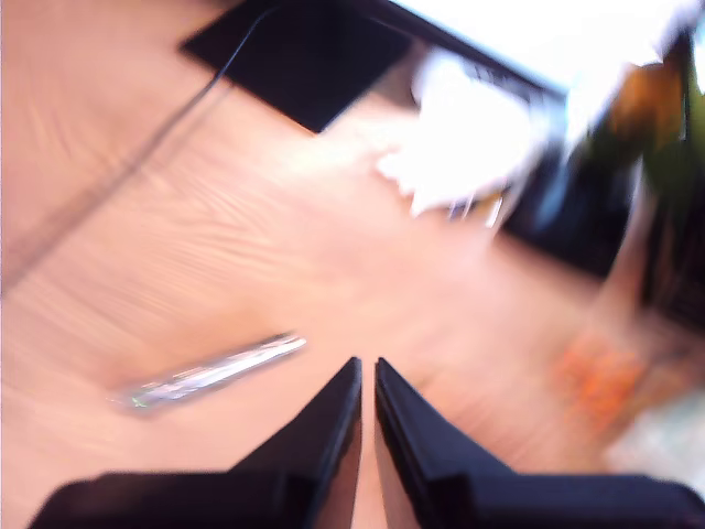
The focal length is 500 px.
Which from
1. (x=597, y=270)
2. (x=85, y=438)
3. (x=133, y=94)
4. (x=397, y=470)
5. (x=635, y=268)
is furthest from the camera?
(x=133, y=94)

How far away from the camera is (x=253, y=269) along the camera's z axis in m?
0.387

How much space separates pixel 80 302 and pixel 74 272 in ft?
0.086

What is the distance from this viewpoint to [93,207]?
0.398 meters

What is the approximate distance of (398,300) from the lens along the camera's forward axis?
38.9cm

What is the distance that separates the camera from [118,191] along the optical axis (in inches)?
16.13

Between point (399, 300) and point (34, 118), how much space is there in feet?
1.164

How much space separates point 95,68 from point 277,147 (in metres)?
0.197

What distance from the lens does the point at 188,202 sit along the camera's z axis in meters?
0.413

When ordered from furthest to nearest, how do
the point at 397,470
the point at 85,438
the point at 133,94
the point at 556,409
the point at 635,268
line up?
the point at 133,94
the point at 635,268
the point at 556,409
the point at 85,438
the point at 397,470

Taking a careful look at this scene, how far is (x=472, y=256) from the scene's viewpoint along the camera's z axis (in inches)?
16.58

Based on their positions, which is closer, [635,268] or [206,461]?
[206,461]

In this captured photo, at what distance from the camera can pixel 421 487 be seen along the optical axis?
2.97 inches

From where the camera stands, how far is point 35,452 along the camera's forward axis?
0.981 feet

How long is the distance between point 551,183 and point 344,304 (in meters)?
0.215

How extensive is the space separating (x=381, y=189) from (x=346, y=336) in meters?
0.148

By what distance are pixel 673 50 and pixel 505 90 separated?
0.125m

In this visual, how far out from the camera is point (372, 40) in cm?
54.9

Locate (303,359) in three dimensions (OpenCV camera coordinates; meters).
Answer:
(-0.039, 0.067, 0.354)

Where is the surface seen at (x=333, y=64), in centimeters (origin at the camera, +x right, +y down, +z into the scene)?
(-2.7, -20.7, 52.0)

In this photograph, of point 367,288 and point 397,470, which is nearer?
point 397,470

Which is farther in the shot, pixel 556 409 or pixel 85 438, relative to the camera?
pixel 556 409

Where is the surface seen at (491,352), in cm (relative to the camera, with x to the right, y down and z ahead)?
(10.0, 6.6, 37.8)
